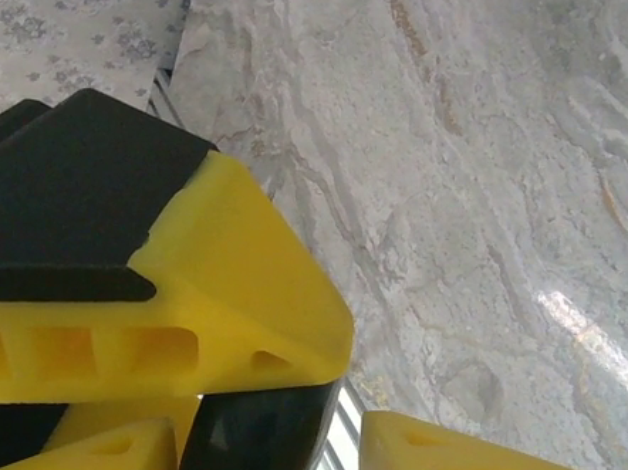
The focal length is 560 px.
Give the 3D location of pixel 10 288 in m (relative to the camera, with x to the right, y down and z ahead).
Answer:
(-0.036, 0.006, 0.063)

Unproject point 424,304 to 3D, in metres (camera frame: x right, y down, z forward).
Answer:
(0.059, 0.037, 0.306)

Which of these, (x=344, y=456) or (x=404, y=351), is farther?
(x=344, y=456)

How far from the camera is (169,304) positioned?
69 mm

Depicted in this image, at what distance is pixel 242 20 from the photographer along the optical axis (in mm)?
490

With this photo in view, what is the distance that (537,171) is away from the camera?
0.251m

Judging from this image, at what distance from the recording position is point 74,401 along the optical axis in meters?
0.076

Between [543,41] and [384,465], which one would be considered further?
[543,41]

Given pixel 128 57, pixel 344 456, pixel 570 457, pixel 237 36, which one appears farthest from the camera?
pixel 128 57

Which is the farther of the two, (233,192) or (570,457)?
(570,457)

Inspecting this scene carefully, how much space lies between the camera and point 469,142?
0.282 metres

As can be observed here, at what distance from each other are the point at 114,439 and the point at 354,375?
285 millimetres

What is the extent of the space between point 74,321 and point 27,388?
1.4cm

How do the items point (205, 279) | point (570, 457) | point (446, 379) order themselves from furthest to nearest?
point (446, 379)
point (570, 457)
point (205, 279)

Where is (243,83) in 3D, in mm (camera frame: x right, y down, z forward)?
(-63, -134, 485)

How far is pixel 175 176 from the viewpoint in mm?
84

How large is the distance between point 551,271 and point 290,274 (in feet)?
0.627

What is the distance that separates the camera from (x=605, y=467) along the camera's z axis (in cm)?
22.5

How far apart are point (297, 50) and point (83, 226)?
1.210 feet

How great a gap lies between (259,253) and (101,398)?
3.0 centimetres

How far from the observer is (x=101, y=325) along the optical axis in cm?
6.9

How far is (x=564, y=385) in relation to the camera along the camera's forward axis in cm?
24.0

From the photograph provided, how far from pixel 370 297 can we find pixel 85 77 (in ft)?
1.582
